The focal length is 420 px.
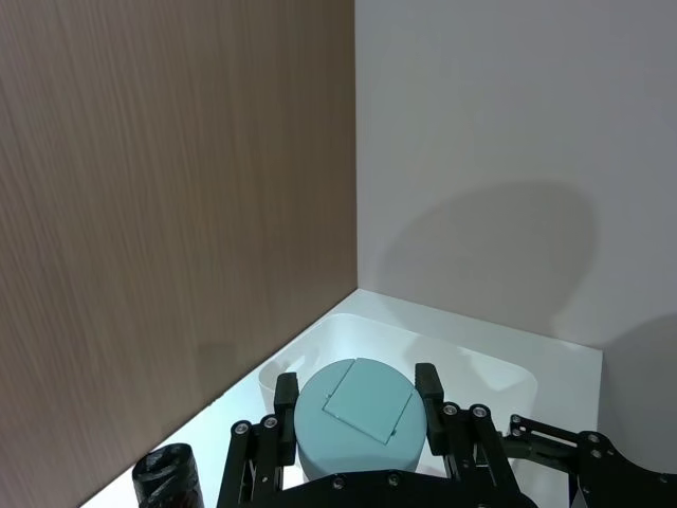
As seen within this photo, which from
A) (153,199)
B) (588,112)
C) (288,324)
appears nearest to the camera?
(153,199)

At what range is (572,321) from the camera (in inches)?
29.04

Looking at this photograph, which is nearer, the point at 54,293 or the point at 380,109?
the point at 54,293

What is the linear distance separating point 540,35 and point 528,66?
43 millimetres

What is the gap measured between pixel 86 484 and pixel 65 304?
223mm

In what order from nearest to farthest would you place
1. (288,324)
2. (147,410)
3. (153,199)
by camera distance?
(153,199) → (147,410) → (288,324)

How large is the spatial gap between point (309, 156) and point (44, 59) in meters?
0.407

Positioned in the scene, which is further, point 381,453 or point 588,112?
point 588,112

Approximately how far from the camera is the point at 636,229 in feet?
2.093

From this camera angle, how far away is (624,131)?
0.603 meters

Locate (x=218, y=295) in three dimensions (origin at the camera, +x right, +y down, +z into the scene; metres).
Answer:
(-0.177, 0.069, 0.604)

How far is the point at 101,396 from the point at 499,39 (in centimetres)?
73.7

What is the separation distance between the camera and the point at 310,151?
0.719 m

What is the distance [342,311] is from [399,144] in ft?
1.176

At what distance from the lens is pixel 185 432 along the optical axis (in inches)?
22.99

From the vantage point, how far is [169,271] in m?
0.525

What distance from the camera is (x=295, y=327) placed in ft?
2.581

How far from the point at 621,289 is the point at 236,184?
0.635 m

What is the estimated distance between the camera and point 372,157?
0.828 m

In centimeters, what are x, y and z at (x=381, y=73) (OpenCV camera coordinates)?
(7.4, -31.7, 75.6)

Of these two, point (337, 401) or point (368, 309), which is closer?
point (337, 401)

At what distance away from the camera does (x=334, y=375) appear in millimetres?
175

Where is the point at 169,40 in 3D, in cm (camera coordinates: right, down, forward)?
(-19.2, -23.3, 46.5)
